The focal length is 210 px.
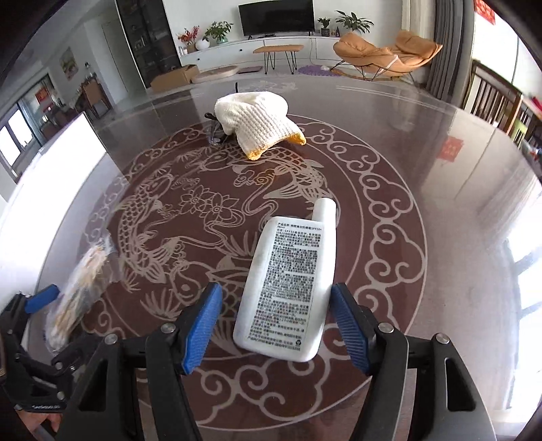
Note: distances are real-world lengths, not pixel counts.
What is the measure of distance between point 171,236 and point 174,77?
293.9 centimetres

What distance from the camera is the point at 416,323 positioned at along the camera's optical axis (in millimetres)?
104

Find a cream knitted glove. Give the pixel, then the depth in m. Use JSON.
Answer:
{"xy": [257, 119], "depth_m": 0.176}

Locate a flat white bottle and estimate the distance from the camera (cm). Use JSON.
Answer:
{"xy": [288, 288], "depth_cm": 11.4}

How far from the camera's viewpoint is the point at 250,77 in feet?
5.813

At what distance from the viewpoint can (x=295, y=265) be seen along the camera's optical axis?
4.73 inches

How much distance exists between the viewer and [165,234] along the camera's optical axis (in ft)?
0.531

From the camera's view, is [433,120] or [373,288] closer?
[373,288]

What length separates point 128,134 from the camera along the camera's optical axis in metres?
0.302

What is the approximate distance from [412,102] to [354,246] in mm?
341

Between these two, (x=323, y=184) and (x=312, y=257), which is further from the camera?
(x=323, y=184)

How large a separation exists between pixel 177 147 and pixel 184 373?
254 mm

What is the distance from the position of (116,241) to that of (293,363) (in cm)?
19.2

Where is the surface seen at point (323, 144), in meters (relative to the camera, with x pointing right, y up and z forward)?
(0.051, 0.092, 0.200)

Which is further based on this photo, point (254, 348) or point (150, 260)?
point (150, 260)

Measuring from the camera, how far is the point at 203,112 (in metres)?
0.282

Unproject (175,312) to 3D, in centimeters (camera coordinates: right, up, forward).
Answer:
(-6.8, -5.6, 12.6)

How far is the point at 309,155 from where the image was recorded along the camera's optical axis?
0.192 metres

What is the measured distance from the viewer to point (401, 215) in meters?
0.147
